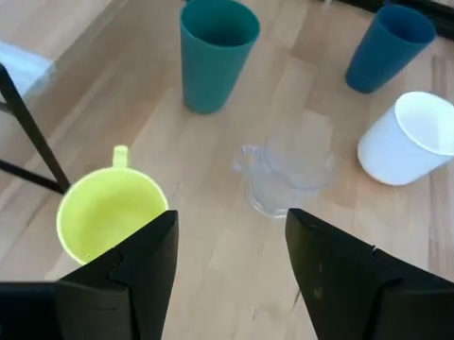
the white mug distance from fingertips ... 37.7 cm
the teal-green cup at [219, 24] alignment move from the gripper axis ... right 1.4 cm, up 9.8 cm
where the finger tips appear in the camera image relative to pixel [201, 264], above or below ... above
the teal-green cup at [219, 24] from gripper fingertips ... 31.8 cm
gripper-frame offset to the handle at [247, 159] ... right 5.0 cm, down 6.0 cm, forward 27.3 cm
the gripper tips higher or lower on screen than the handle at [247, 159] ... lower
